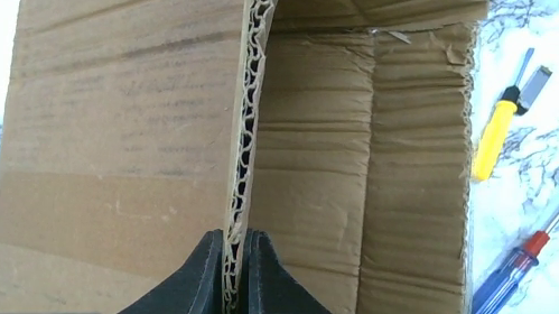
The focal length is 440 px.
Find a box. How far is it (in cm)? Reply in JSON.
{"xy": [193, 95], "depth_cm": 17.1}
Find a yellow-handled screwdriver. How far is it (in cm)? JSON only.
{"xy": [516, 100], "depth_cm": 41.7}
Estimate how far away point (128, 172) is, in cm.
18.7
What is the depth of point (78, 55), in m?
0.218
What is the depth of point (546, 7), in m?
0.448
